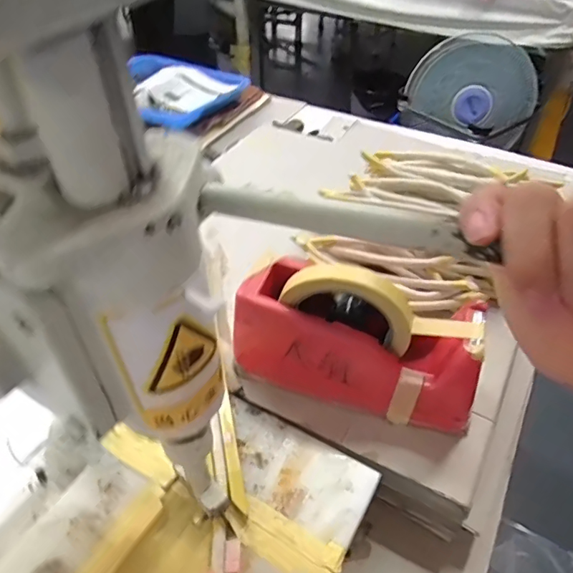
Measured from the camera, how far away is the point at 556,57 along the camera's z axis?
5.340ft

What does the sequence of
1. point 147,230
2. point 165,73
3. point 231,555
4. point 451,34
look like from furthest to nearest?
point 451,34 > point 165,73 > point 231,555 > point 147,230

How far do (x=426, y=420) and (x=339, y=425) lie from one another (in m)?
0.069

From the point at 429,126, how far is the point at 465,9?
437 millimetres

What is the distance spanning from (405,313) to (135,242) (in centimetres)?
23.7

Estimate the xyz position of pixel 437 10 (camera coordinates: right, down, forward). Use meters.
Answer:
(0.529, -0.965, 1.722)

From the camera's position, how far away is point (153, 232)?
16.6 centimetres

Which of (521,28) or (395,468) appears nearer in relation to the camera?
(395,468)

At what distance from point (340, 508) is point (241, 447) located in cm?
8.9

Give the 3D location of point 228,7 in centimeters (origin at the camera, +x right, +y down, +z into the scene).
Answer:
(-22.0, -105.3, 186.0)

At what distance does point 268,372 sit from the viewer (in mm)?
418

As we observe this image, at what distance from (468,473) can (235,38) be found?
6.636 ft

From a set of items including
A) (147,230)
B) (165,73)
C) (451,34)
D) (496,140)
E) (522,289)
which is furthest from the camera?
(451,34)

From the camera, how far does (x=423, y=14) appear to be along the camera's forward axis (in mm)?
1749

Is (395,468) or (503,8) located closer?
(395,468)

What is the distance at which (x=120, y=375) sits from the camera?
0.212 meters

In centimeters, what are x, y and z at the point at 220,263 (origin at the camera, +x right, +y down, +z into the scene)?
(-7.5, -2.6, 55.7)

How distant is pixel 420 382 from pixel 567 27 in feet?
5.610

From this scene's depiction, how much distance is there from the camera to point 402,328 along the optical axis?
36.5 cm

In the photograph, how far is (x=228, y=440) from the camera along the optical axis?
1.270ft

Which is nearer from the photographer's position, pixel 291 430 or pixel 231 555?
pixel 231 555

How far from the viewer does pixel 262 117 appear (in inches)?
38.17

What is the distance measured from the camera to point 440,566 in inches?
15.26
